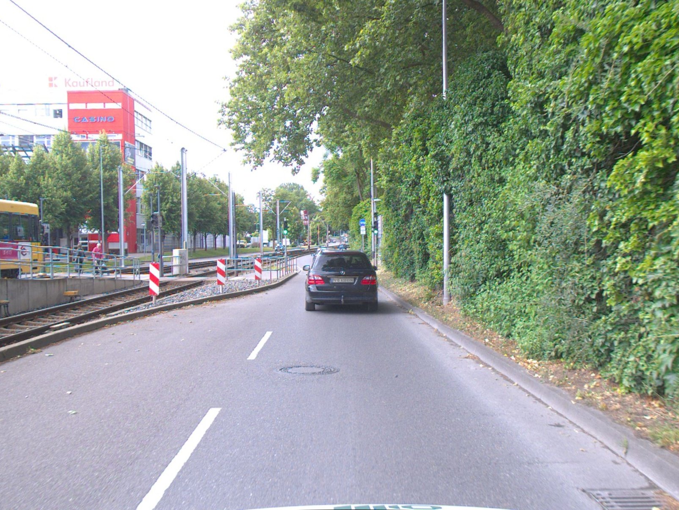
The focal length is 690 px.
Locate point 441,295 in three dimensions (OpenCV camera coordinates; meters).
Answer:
(2.55, 0.95, 17.06)

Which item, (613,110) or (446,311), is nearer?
(613,110)

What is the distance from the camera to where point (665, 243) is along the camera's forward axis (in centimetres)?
530

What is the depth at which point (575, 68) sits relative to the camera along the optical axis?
5.83 m

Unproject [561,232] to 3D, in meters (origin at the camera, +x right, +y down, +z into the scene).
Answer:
(2.38, -0.23, 7.32)

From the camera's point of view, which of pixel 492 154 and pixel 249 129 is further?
pixel 249 129

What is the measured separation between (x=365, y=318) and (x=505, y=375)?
684cm

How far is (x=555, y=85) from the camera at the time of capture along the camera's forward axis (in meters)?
6.41

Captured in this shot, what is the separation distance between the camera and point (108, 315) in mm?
16153

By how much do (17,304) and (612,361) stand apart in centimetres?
1584

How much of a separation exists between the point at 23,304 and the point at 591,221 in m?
16.2

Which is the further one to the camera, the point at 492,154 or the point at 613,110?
the point at 492,154

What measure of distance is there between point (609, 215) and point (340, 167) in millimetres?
65217

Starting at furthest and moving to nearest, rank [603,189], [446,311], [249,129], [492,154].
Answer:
[249,129]
[446,311]
[492,154]
[603,189]

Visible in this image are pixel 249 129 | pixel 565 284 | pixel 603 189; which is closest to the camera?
pixel 603 189

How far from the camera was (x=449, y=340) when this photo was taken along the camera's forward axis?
38.2 ft

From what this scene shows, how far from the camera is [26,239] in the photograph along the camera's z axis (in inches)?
1211

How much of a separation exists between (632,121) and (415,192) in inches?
496

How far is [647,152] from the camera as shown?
5111mm

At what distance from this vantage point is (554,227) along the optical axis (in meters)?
7.45

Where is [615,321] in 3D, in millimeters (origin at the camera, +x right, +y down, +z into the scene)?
(2584, 591, 6356)

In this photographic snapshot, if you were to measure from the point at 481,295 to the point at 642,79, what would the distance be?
6.92 m

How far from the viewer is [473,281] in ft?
42.6
